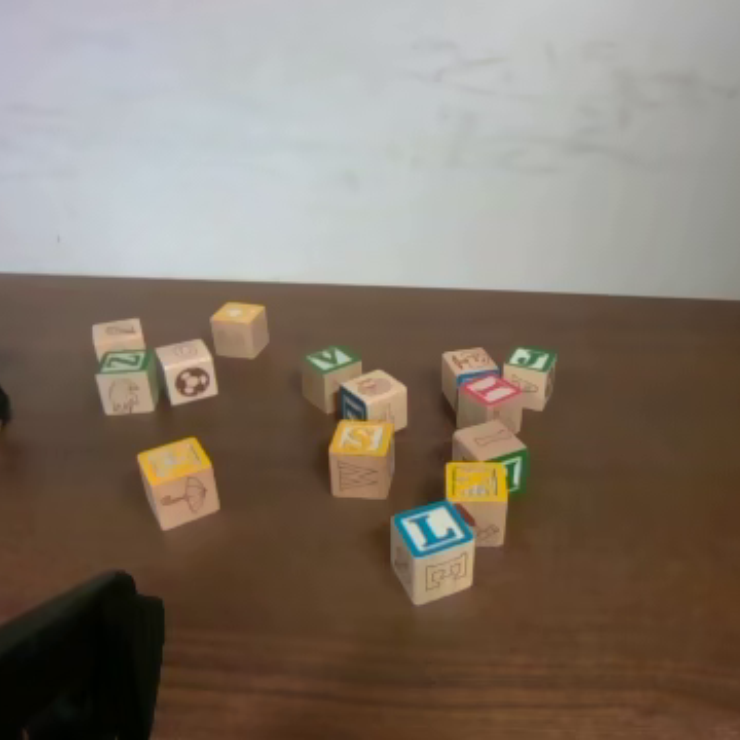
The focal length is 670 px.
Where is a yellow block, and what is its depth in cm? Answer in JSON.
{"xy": [473, 479], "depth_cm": 33.8}
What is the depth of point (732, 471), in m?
0.41
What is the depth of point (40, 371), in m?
0.47
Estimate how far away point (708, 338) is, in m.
0.57
